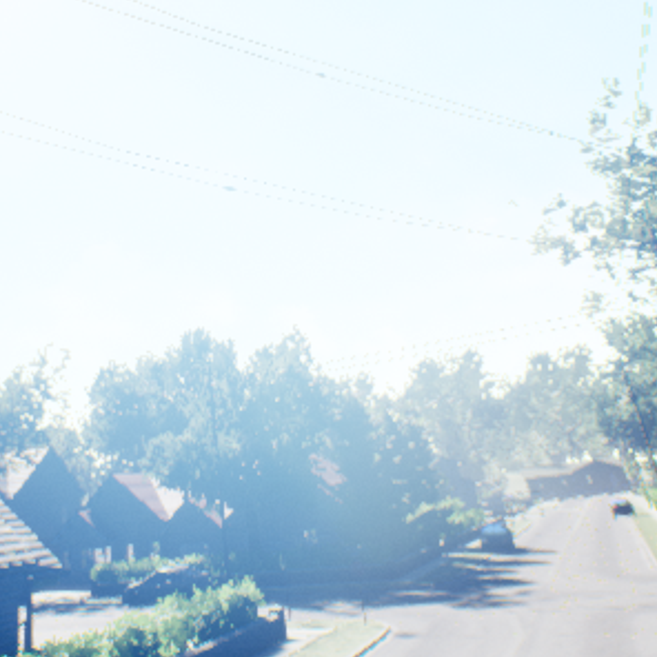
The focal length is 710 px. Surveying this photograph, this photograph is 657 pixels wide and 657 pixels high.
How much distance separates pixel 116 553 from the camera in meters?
58.6

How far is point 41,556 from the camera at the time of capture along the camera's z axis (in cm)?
2066

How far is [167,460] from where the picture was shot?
44.4 m

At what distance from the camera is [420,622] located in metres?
28.4

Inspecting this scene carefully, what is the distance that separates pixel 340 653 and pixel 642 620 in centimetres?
928

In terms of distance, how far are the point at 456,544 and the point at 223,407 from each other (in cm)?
2262

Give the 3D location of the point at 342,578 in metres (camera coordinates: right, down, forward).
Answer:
(0.14, 12.92, 42.97)

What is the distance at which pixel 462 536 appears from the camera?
209 ft

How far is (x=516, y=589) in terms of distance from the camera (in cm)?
3486

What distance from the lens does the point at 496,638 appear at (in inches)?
974

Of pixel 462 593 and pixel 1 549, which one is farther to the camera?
pixel 462 593

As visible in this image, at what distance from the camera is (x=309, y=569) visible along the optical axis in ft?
143

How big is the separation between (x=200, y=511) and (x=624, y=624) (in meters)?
35.3

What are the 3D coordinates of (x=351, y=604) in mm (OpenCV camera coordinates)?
(472, 11373, 34421)

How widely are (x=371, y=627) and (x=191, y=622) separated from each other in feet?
24.7

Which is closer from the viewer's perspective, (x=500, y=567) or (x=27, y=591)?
(x=27, y=591)

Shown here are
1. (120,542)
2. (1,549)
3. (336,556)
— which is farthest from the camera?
(120,542)

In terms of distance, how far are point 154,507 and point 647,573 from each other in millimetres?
35173

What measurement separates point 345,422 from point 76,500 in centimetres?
3721

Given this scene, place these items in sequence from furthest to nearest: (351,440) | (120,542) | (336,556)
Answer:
1. (120,542)
2. (351,440)
3. (336,556)

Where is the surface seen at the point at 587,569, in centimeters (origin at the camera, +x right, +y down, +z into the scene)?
(1171, 1081, 3989)

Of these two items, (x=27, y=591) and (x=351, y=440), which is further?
(x=351, y=440)

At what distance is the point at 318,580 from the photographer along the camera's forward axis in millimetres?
43361
